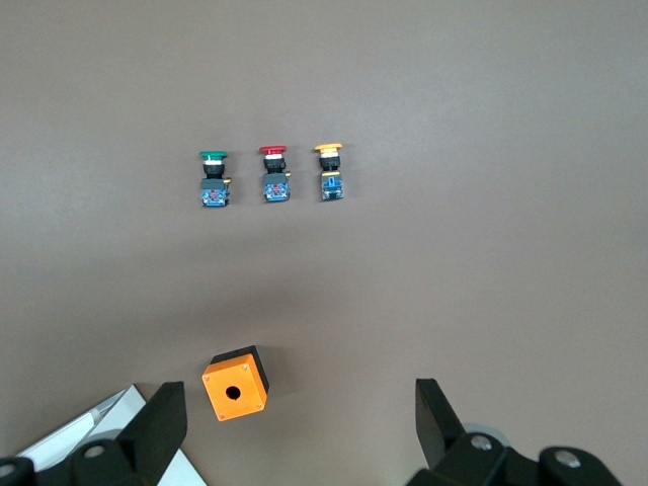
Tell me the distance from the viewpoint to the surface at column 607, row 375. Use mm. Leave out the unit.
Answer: 631
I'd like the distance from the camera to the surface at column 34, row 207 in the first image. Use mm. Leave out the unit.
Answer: 584
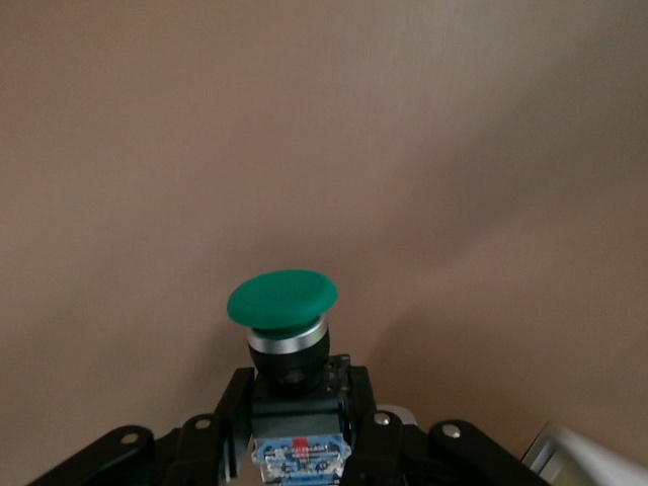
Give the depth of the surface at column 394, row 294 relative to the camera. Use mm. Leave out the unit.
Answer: 296
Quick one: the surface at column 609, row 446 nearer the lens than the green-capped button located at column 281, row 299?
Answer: No
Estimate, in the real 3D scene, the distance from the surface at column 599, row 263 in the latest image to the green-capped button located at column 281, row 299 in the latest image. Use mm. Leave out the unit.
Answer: 259
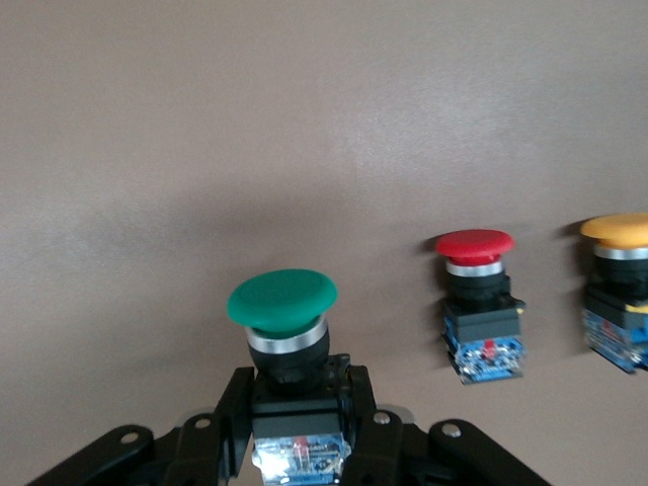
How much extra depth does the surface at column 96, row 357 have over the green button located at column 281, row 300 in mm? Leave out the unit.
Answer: 105
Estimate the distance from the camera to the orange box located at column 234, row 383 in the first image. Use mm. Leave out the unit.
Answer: 569
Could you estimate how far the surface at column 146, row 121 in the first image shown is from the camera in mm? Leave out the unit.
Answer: 563
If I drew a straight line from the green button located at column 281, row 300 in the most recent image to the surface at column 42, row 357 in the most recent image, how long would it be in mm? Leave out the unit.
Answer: 200
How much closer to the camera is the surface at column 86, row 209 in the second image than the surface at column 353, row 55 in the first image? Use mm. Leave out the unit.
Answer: 253
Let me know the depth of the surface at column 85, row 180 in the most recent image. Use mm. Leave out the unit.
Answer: 222
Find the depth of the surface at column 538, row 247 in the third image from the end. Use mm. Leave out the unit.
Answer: 594
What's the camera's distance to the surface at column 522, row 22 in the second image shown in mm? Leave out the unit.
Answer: 254
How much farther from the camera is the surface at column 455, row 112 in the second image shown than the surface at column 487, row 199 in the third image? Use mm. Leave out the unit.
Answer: 51
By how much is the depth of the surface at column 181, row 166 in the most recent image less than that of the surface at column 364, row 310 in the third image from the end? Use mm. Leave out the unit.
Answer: 393
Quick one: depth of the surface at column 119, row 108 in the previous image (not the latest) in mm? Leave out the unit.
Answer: 278
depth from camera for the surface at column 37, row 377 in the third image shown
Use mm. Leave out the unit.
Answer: 244
